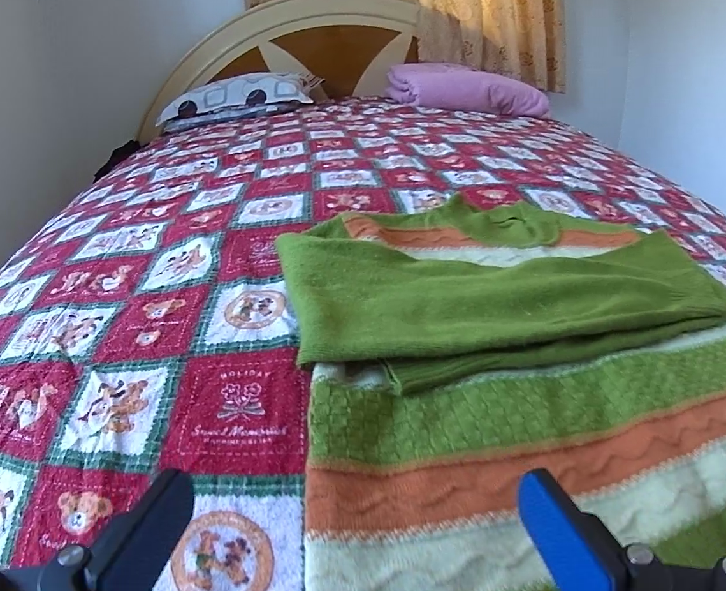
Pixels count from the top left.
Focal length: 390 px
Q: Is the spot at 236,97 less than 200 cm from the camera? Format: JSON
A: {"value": true}
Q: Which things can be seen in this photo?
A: There is a bed with a headboard and a patterned cover, a striped sweater, a patterned pillow, a pinkish-purple folded or rolled soft item, a curtain and two gripper jaws.
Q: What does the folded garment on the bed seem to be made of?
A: It seems to be made of knitted yarn, such as wool or a similar fibre.
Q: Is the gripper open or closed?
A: The gripper is open, with a wide gap between its two jaws.
